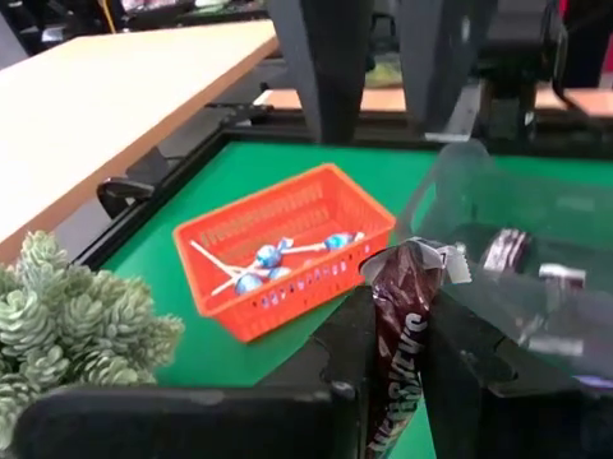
Query: Is the dark brown candy bar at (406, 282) located up or down from the orange basket at (316, 205), as seen in the picture?
1: up
2: down
Result: 2
Query: So the gripper opens to 30 centimeters. Is the orange basket at (316, 205) too wide for it?
1: Yes
2: No
Result: 2
Query: is the orange basket at (316, 205) farther from the camera than the dark brown candy bar or closer? pick one please
1: closer
2: farther
Result: 2
Query: Right or left? Which way must the dark brown candy bar be moved for it to appear horizontally centred in the photo?
1: left
2: right
Result: 1
